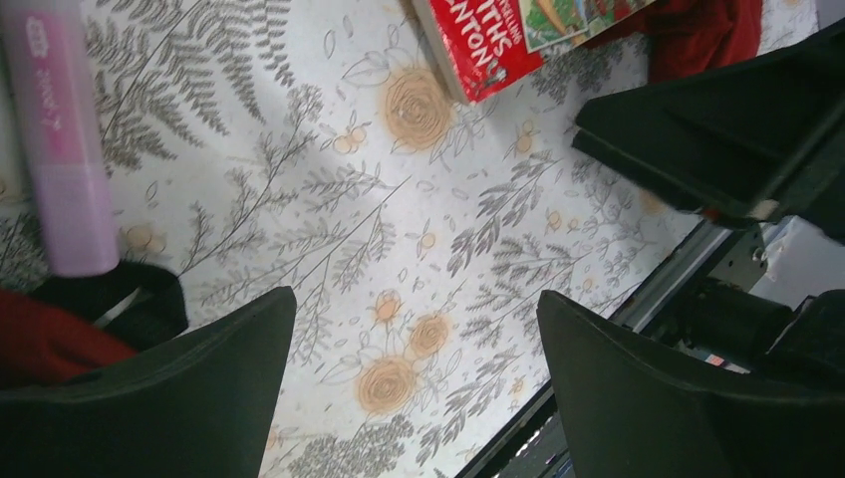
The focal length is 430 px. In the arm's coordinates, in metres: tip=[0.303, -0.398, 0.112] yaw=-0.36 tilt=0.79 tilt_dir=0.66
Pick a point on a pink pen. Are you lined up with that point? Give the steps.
Pink pen: at (42, 24)
Where the gripper would land if lowered vertically: (334, 241)
Offset right in the image ~ -0.110 m
Offset up in the image ~ 0.095 m
Image right, in the arm's axes = (cos(yaw), sin(yaw)) = (cos(-0.36), sin(-0.36)) = (0.936, -0.352)
Image up, in the arm's axes = (-sin(yaw), cos(yaw)) = (0.352, 0.936)
Move = offset right * image right + offset up * image up = -0.110 * (0.936, -0.352) + 0.095 * (0.352, 0.936) = (-0.070, 0.128) m
New position = tip + move = (0.303, -0.398) + (-0.070, 0.128) = (0.233, -0.270) m
Length of the move = sqrt((-0.070)**2 + 0.128**2) = 0.146 m
Lined up (within 0.02 m)? 0.146 >= 0.02, so no
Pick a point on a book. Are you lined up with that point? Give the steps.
Book: at (491, 35)
Where the gripper would land if lowered vertically: (334, 241)
Offset right in the image ~ 0.076 m
Offset up in the image ~ 0.108 m
Image right, in the arm's axes = (cos(yaw), sin(yaw)) = (cos(-0.36), sin(-0.36)) = (0.936, -0.352)
Image up, in the arm's axes = (-sin(yaw), cos(yaw)) = (0.352, 0.936)
Move = offset right * image right + offset up * image up = 0.076 * (0.936, -0.352) + 0.108 * (0.352, 0.936) = (0.109, 0.074) m
New position = tip + move = (0.303, -0.398) + (0.109, 0.074) = (0.412, -0.324) m
Length of the move = sqrt(0.109**2 + 0.074**2) = 0.132 m
Lined up (within 0.02 m)? 0.132 >= 0.02, so no
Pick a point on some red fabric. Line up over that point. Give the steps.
Red fabric: at (54, 348)
Where the gripper would land if lowered vertically: (334, 241)
Offset right in the image ~ -0.121 m
Offset up in the image ~ -0.024 m
Image right, in the arm's axes = (cos(yaw), sin(yaw)) = (cos(-0.36), sin(-0.36)) = (0.936, -0.352)
Image up, in the arm's axes = (-sin(yaw), cos(yaw)) = (0.352, 0.936)
Move = offset right * image right + offset up * image up = -0.121 * (0.936, -0.352) + (-0.024) * (0.352, 0.936) = (-0.122, 0.020) m
New position = tip + move = (0.303, -0.398) + (-0.122, 0.020) = (0.181, -0.378) m
Length of the move = sqrt((-0.122)**2 + 0.020**2) = 0.124 m
Lined up before the move (within 0.02 m)? 0.124 >= 0.02, so no
